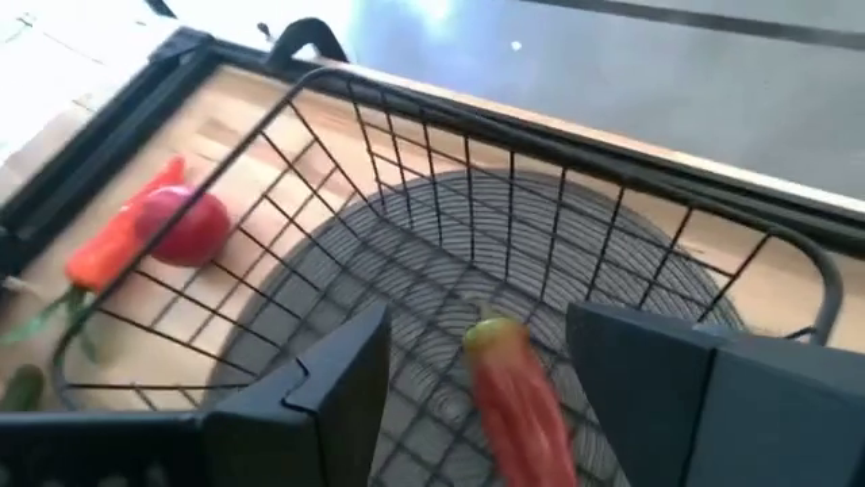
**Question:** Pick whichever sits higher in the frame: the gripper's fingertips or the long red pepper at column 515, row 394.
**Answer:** The gripper's fingertips

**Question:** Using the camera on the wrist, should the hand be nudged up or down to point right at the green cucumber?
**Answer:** Down

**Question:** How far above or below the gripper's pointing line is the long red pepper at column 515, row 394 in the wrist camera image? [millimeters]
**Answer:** 108 mm down

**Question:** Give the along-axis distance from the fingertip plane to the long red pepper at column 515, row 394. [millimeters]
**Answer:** About 103 mm

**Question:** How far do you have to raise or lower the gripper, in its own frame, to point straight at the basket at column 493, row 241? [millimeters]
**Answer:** 57 mm down

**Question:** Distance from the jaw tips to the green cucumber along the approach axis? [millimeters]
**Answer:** About 174 mm

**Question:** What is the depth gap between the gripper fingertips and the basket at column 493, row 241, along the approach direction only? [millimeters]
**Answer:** About 212 mm

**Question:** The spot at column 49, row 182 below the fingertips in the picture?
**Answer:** No

